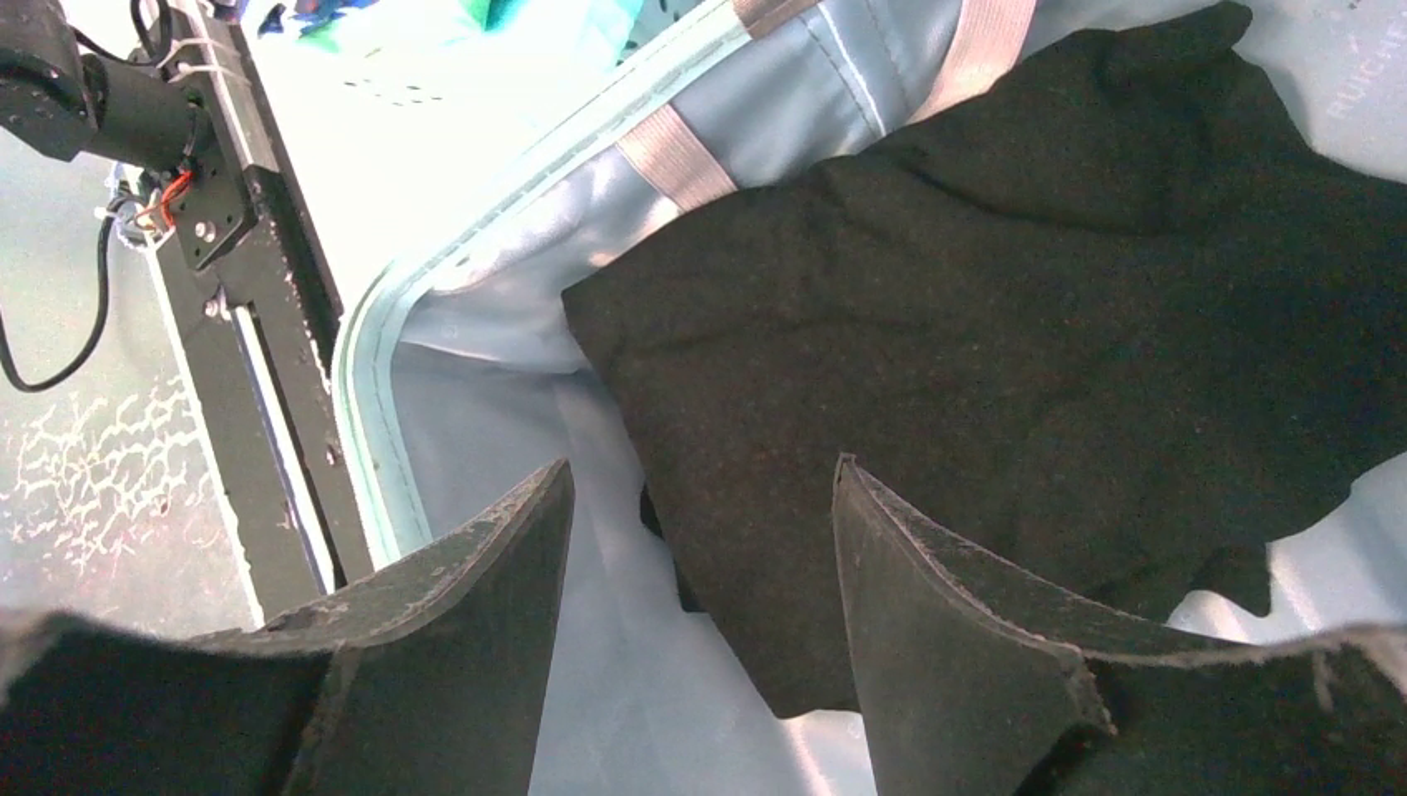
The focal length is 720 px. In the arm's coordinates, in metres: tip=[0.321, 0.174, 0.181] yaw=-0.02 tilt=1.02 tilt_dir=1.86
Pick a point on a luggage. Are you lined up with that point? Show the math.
Luggage: at (769, 87)
Spot straight below the gripper: (852, 461)
Gap right in the picture ≈ -0.019 m
Gap up in the picture ≈ 0.128 m
Picture right, in the arm's axes = (cos(yaw), sin(yaw)) = (cos(-0.02), sin(-0.02)) = (1.000, -0.020)
Picture up, in the arm's axes = (-sin(yaw), cos(yaw)) = (0.020, 1.000)
Move = gap right · picture right + gap up · picture up = -0.019 · (1.000, -0.020) + 0.128 · (0.020, 1.000) = (-0.016, 0.128) m
New position = tip + move = (0.321, 0.174) + (-0.016, 0.128) = (0.305, 0.302) m
Distance to move = √((-0.016)² + 0.128²) = 0.129 m
Lined up (within 0.02 m)? 0.129 ≥ 0.02, so no
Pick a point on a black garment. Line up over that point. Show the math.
Black garment: at (1057, 302)
Spot straight below the gripper: (852, 461)
Gap right in the picture ≈ 0.069 m
Gap up in the picture ≈ 0.053 m
Picture right, in the arm's axes = (cos(yaw), sin(yaw)) = (cos(-0.02), sin(-0.02)) = (1.000, -0.020)
Picture up, in the arm's axes = (-sin(yaw), cos(yaw)) = (0.020, 1.000)
Move = gap right · picture right + gap up · picture up = 0.069 · (1.000, -0.020) + 0.053 · (0.020, 1.000) = (0.070, 0.052) m
New position = tip + move = (0.321, 0.174) + (0.070, 0.052) = (0.391, 0.226) m
Distance to move = √(0.070² + 0.052²) = 0.087 m
Lined up before the move (within 0.02 m)? 0.087 ≥ 0.02, so no
